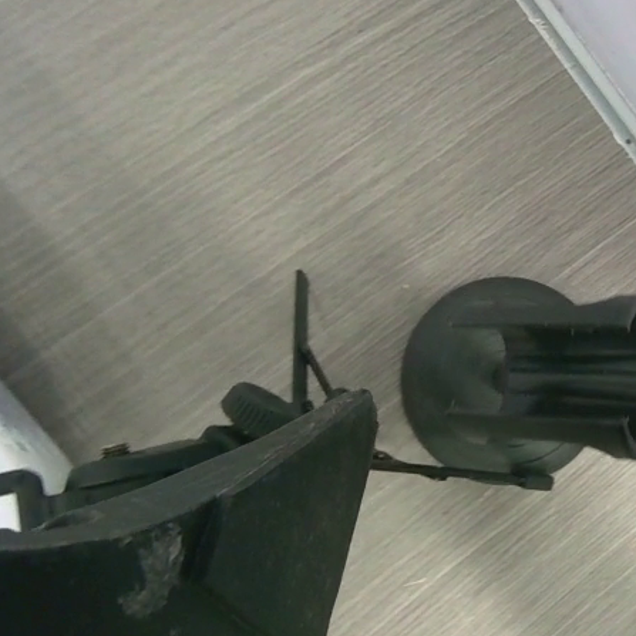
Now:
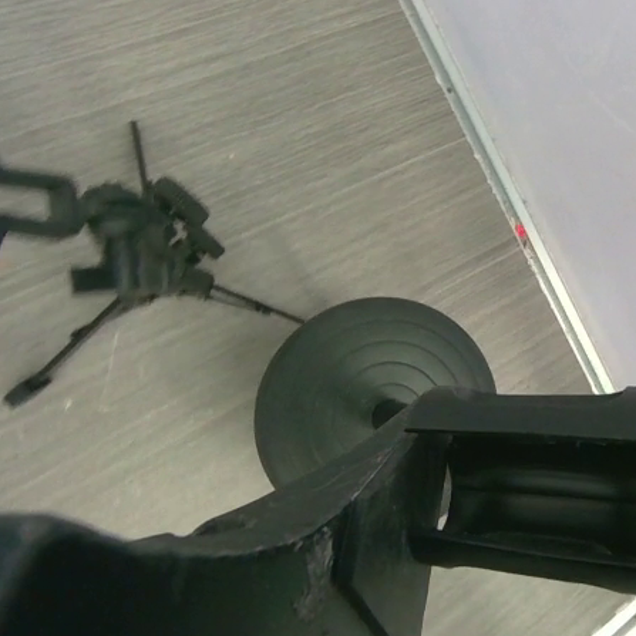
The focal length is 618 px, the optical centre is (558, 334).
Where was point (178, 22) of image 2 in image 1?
[334, 152]
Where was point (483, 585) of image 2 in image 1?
out of view
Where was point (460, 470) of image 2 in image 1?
moved
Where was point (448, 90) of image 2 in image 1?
[628, 142]
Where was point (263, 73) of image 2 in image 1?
[426, 184]
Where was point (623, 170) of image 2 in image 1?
out of view
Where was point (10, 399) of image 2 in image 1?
hidden
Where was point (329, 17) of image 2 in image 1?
[486, 101]
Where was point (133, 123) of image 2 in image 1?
[305, 273]
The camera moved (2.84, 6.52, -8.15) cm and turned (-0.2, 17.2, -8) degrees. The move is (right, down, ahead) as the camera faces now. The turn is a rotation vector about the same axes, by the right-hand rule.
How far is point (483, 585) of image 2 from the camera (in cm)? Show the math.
In image 1: out of view, so can't triangulate
Depth by eye ≈ 44.4 cm
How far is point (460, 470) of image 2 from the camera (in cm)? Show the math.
In image 1: it moved, so can't triangulate
Depth by eye ≈ 12.4 cm
